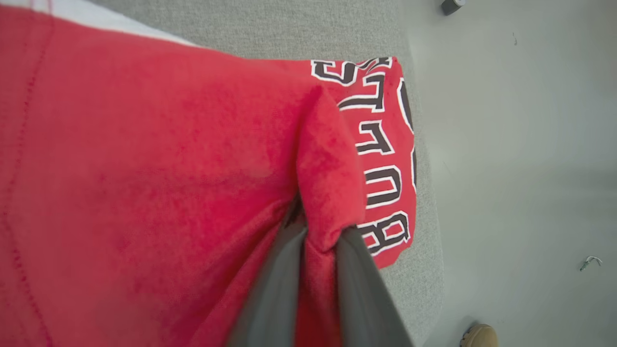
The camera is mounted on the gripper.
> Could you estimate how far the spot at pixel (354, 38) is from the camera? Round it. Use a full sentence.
The estimated depth of the spot at pixel (354, 38) from the camera is 8 in.
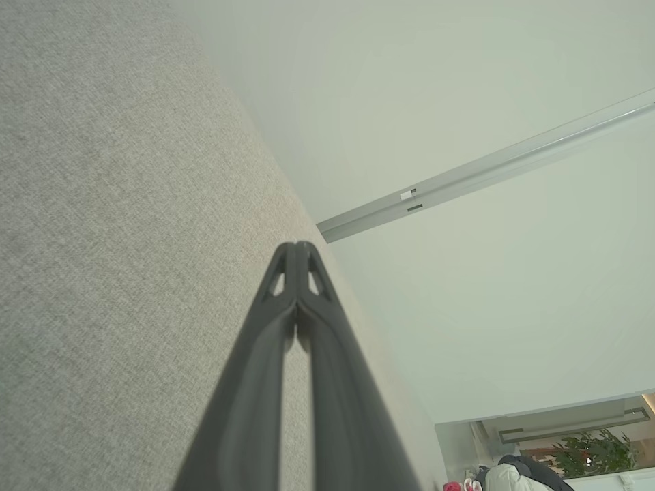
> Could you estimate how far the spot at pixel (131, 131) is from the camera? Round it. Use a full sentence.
The estimated depth of the spot at pixel (131, 131) from the camera is 8 in.
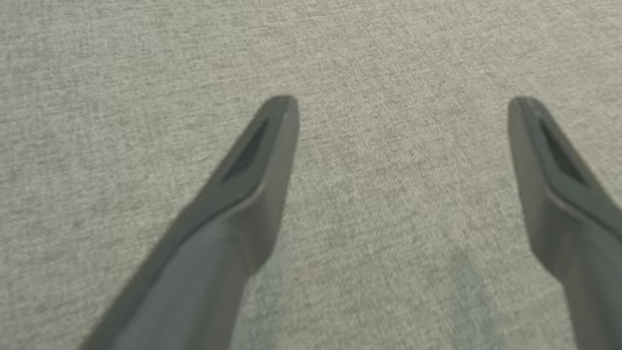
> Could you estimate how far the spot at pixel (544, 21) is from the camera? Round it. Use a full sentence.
The estimated depth of the spot at pixel (544, 21) from the camera is 8 in.
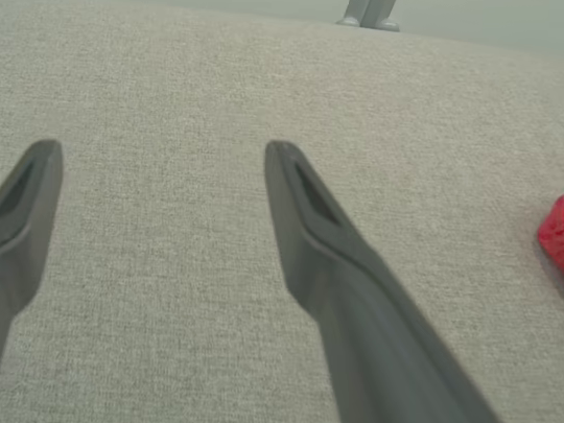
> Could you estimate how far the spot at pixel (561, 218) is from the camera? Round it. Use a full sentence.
The estimated depth of the spot at pixel (561, 218) from the camera is 11 in.
